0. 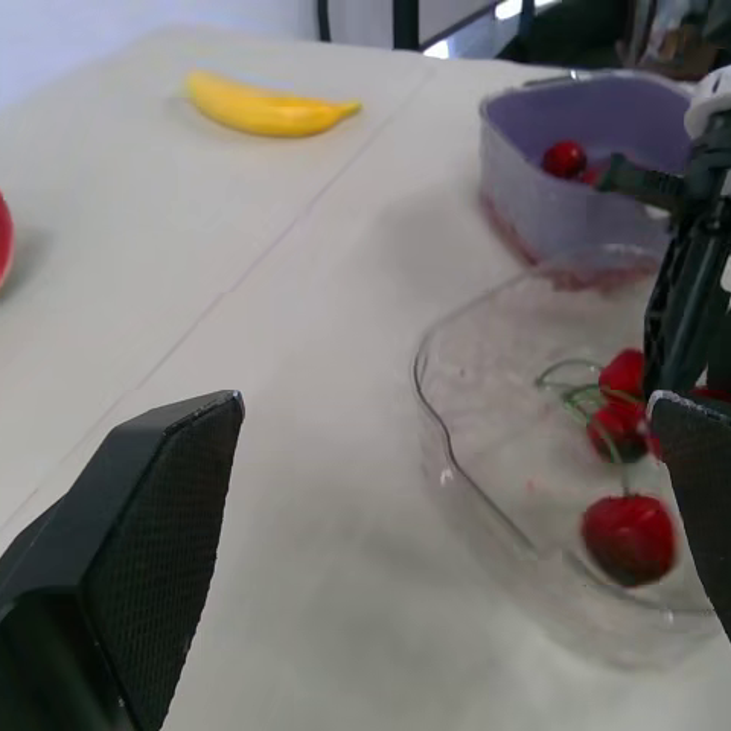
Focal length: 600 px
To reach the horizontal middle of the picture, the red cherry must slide left.
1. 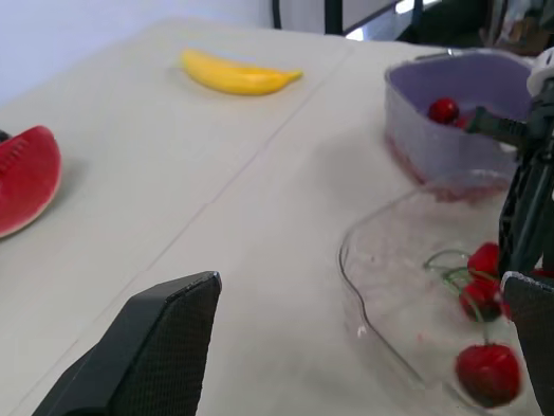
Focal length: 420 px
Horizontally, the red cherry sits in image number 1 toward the right.
